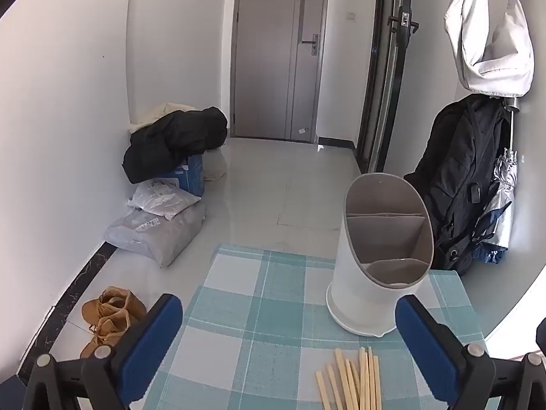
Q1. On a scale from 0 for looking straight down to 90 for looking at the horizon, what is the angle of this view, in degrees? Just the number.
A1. 60

